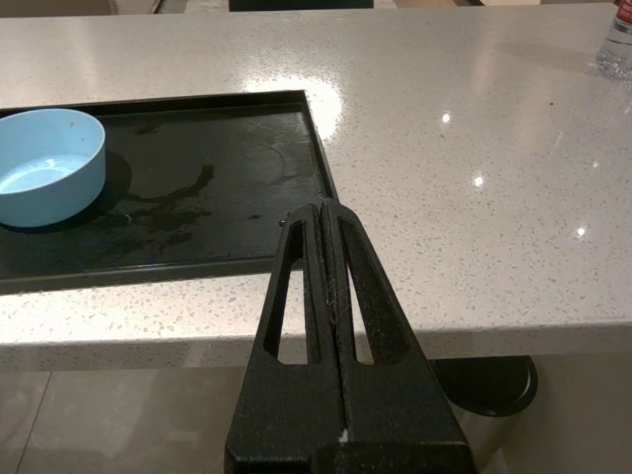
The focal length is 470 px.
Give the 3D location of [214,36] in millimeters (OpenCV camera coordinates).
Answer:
(-142, -279, 636)

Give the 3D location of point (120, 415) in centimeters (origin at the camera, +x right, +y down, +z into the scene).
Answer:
(-48.6, 44.4, 110.9)

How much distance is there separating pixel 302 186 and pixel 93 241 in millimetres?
179

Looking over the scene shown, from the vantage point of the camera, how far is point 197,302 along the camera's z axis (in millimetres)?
317

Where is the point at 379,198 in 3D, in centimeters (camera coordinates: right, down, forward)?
(5.4, -3.3, 40.7)

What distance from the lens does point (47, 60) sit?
1.874 feet

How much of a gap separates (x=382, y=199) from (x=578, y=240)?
159mm

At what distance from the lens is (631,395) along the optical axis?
69.6cm

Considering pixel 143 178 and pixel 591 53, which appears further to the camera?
pixel 591 53

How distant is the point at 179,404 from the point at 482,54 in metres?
1.014

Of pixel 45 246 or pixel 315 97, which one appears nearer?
pixel 45 246

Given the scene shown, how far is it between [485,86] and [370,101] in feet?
0.475

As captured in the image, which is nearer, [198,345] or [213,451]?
[198,345]

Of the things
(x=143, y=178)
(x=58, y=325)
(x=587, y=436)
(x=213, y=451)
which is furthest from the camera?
(x=213, y=451)

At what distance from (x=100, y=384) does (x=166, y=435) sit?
0.766 feet

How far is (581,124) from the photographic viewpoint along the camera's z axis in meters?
0.508

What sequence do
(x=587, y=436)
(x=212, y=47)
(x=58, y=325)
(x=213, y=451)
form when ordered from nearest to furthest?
(x=58, y=325) → (x=212, y=47) → (x=587, y=436) → (x=213, y=451)

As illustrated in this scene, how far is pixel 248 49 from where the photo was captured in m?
0.607

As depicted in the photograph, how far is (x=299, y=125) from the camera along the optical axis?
480 mm

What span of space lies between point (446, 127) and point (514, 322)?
241mm

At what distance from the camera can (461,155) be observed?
1.503 ft

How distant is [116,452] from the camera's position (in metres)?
1.048

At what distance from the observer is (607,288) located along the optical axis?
1.152 ft
